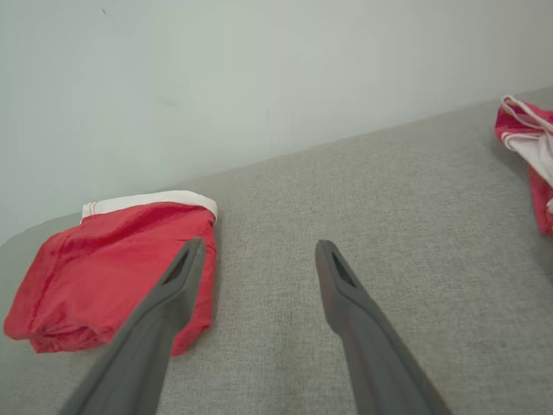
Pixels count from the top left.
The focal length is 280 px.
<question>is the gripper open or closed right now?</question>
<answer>open</answer>
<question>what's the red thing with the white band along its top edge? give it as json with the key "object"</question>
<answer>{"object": "folded fabric item"}</answer>
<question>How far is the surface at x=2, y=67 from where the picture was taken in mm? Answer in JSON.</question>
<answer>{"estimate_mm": 499}</answer>
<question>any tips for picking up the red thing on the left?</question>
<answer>pinch a loose fold gently</answer>
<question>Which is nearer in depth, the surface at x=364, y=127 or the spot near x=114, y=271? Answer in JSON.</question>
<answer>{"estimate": "spot near x=114, y=271"}</answer>
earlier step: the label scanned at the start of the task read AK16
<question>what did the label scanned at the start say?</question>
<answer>the label scanned at the start said AK16.</answer>
